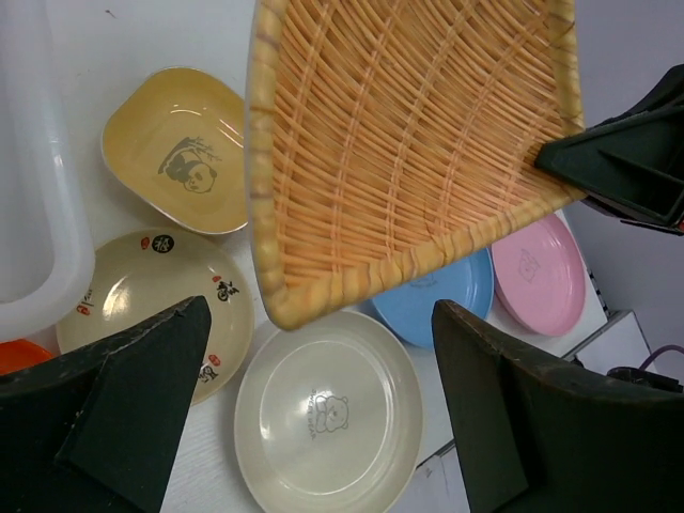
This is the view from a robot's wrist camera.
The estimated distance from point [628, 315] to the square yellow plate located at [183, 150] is 29.0 in.
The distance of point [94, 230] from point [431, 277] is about 14.2 in.
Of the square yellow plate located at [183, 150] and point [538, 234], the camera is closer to the square yellow plate located at [183, 150].
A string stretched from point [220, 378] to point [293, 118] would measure 10.7 in.
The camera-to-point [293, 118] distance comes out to 5.7 in.
